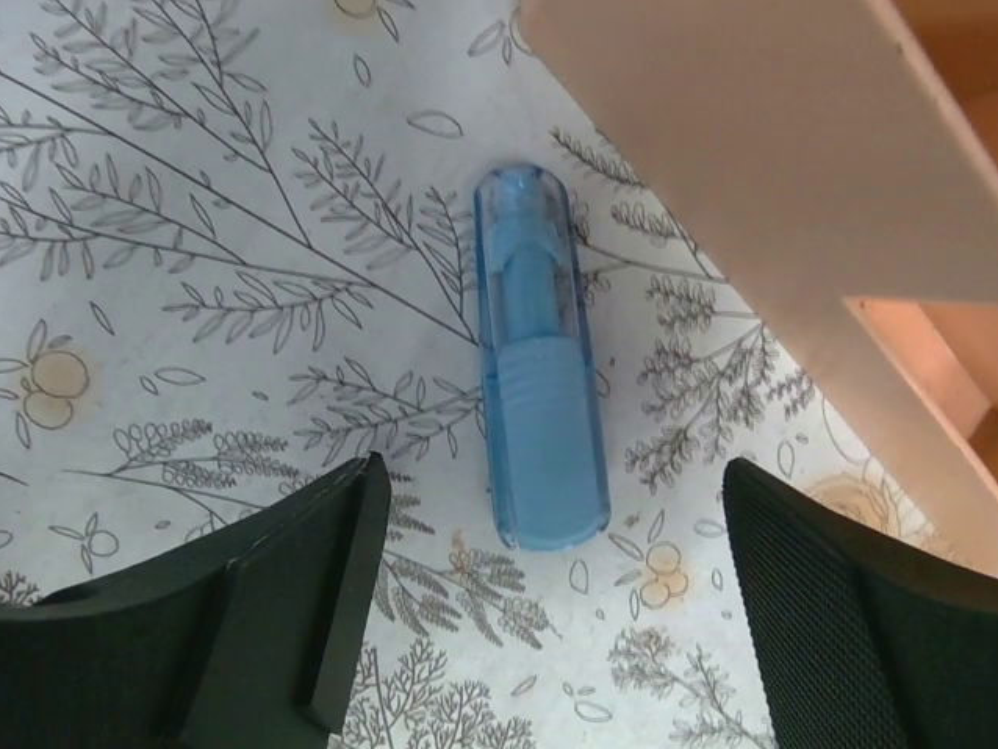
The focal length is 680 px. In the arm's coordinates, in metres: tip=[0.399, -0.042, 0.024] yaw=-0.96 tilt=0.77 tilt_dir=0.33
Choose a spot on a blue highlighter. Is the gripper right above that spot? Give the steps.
Blue highlighter: pixel (537, 390)
Where the gripper would land: (551, 465)
Error right in the picture ≈ -0.004 m
Error up in the picture ≈ 0.017 m
Picture right, in the arm's axes = (cos(yaw), sin(yaw)) = (cos(-0.96), sin(-0.96)) = (0.574, -0.819)
Picture up, in the arm's axes = (-sin(yaw), cos(yaw)) = (0.819, 0.574)
Move = error right * picture right + error up * picture up = -0.004 * (0.574, -0.819) + 0.017 * (0.819, 0.574) = (0.012, 0.013) m
Target = tip + move = (0.399, -0.042) + (0.012, 0.013) = (0.411, -0.029) m
Distance to move = sqrt(0.012^2 + 0.013^2) = 0.018 m
Lined up (within 0.02 m)? 0.018 < 0.02, so yes
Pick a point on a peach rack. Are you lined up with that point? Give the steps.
Peach rack: pixel (771, 139)
Where the gripper would land: (551, 465)
Error right in the picture ≈ 0.025 m
Error up in the picture ≈ 0.063 m
Picture right, in the arm's axes = (cos(yaw), sin(yaw)) = (cos(-0.96), sin(-0.96)) = (0.574, -0.819)
Picture up, in the arm's axes = (-sin(yaw), cos(yaw)) = (0.819, 0.574)
Move = error right * picture right + error up * picture up = 0.025 * (0.574, -0.819) + 0.063 * (0.819, 0.574) = (0.066, 0.016) m
Target = tip + move = (0.399, -0.042) + (0.066, 0.016) = (0.465, -0.026) m
Distance to move = sqrt(0.066^2 + 0.016^2) = 0.068 m
Lined up (within 0.02 m)? 0.068 >= 0.02, so no
